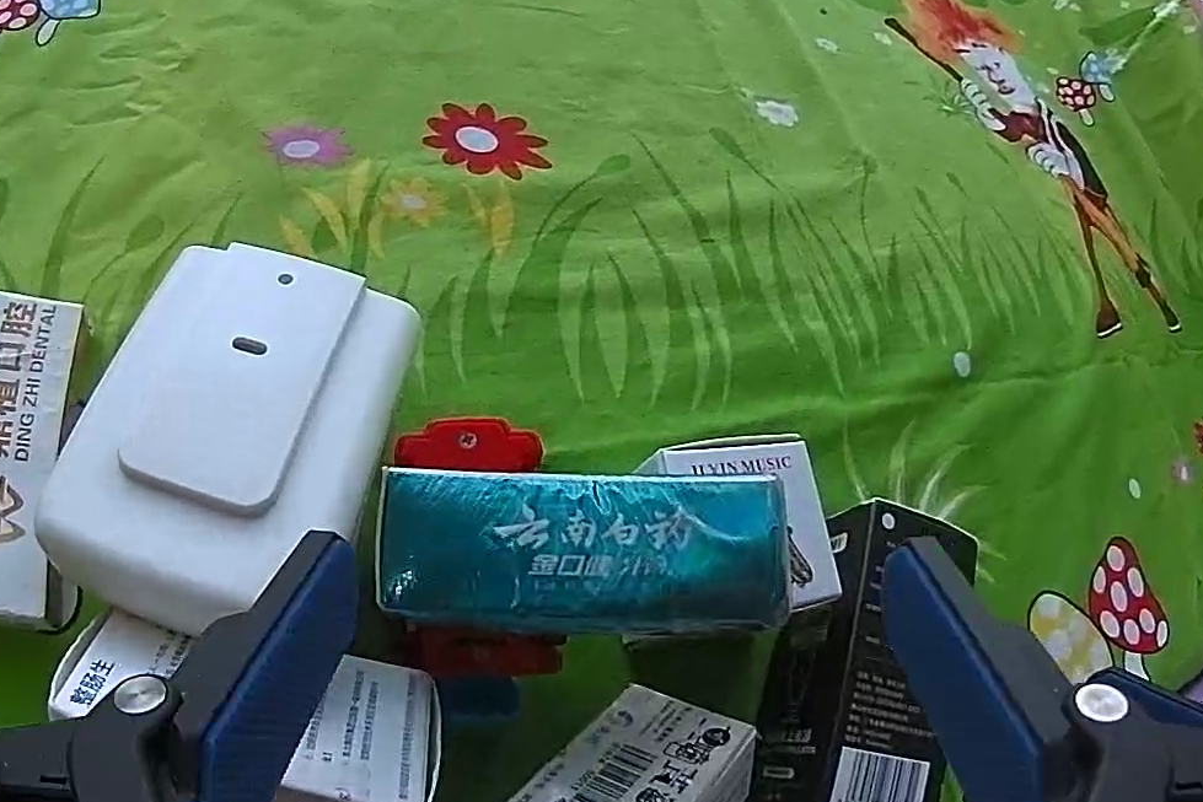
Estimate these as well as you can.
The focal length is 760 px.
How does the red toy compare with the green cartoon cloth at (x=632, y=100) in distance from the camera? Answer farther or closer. closer
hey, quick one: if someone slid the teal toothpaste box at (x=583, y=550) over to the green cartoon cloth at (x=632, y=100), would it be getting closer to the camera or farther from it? farther
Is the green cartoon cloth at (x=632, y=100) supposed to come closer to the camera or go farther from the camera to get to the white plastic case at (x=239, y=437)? closer
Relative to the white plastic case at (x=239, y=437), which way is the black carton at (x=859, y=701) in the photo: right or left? right
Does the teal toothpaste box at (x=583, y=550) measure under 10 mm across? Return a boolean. false
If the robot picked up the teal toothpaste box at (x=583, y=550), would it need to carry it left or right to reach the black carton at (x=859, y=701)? right
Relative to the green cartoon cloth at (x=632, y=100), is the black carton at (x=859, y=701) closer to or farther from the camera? closer
